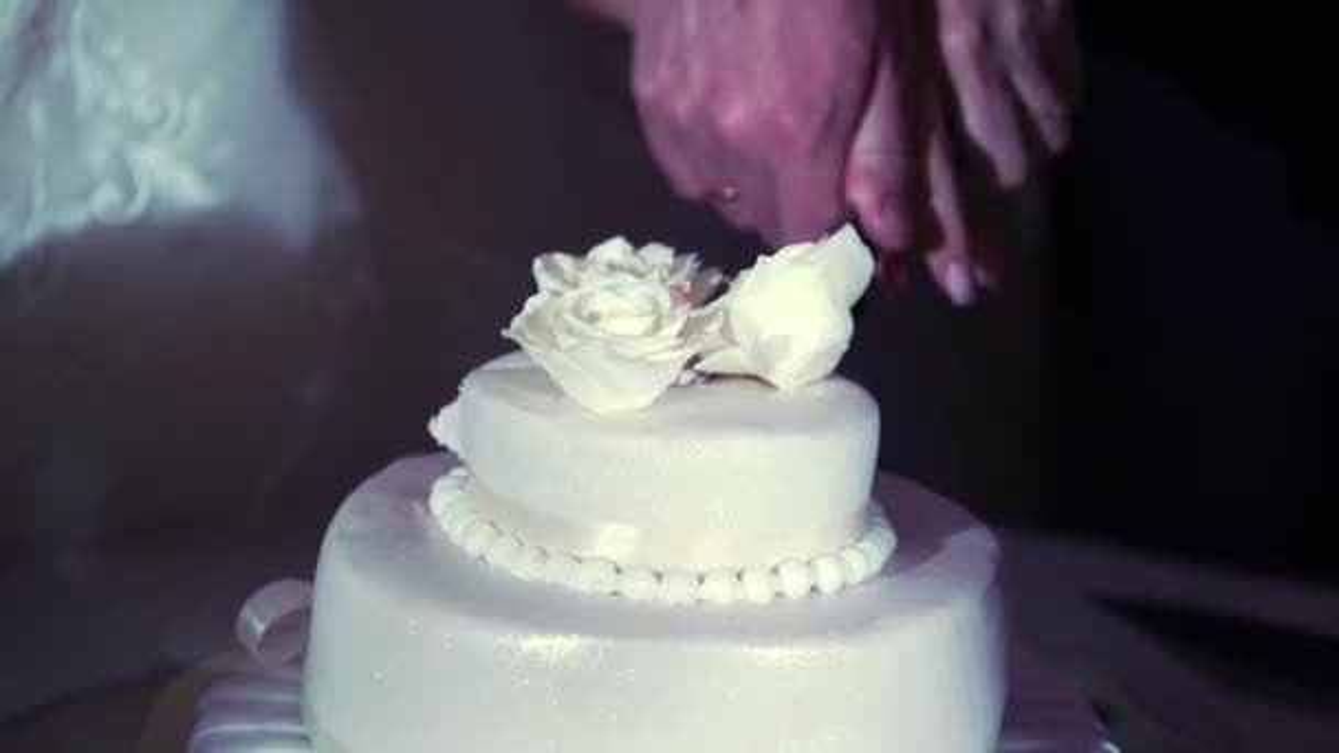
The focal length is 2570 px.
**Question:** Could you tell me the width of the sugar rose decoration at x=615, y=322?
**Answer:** roughly 74 mm

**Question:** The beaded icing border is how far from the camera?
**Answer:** roughly 903 mm

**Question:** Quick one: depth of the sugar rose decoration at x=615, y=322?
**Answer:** roughly 912 mm

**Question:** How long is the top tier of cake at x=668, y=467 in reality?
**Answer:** roughly 154 mm

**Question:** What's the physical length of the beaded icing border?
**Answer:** roughly 150 mm

